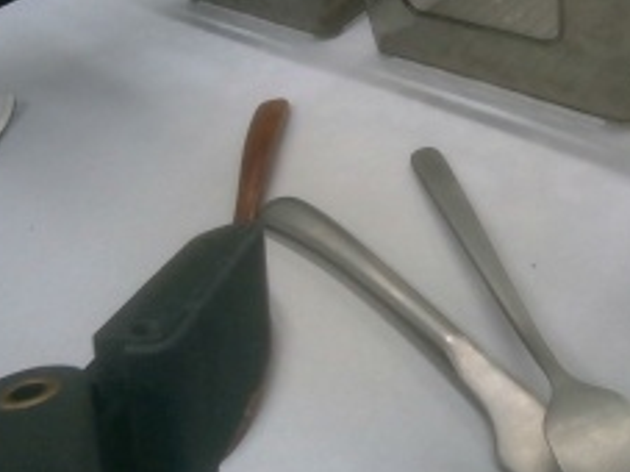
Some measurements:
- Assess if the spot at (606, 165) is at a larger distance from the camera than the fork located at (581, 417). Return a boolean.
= true
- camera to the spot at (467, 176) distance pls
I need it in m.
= 0.24
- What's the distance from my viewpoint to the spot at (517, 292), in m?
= 0.19
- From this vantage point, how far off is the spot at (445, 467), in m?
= 0.17
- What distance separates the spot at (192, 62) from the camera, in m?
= 0.37
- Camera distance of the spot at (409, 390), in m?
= 0.18
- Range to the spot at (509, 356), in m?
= 0.18
